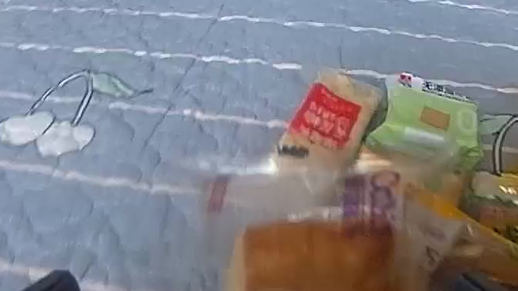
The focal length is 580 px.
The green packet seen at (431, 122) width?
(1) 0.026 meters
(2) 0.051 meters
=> 2
